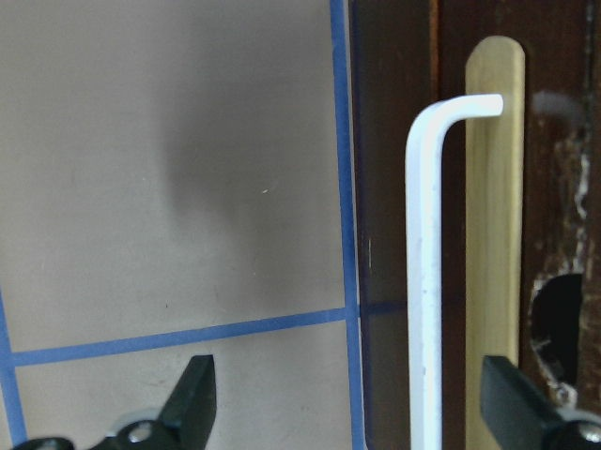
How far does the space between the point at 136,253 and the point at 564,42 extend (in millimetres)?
260

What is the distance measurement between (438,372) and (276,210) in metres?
0.174

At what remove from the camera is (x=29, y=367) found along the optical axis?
0.937 ft

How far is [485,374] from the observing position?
143 millimetres

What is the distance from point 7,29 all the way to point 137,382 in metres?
0.239

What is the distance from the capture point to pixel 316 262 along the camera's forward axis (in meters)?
0.321

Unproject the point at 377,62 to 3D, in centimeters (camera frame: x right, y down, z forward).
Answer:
(4.4, -9.7, 25.7)

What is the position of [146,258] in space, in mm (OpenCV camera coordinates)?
(-106, 21, 294)

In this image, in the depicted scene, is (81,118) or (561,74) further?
(81,118)

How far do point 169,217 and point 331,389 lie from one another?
17.9cm

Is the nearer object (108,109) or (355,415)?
(108,109)

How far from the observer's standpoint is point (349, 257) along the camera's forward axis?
0.326 metres

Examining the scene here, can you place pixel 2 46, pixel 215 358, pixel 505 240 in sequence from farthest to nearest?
1. pixel 215 358
2. pixel 2 46
3. pixel 505 240

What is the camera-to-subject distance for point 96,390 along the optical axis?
0.973 ft

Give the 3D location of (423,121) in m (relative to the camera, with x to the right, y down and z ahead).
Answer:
(0.042, -0.036, 0.150)

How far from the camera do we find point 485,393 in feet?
0.468

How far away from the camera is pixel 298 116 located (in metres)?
0.304

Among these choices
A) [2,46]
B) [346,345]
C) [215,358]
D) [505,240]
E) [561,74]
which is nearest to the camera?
[561,74]

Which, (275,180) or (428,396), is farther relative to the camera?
(275,180)

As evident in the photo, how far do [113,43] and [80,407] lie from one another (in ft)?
0.792

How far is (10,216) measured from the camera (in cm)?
27.2

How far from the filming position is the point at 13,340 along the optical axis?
0.923 feet

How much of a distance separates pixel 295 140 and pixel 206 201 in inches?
2.96
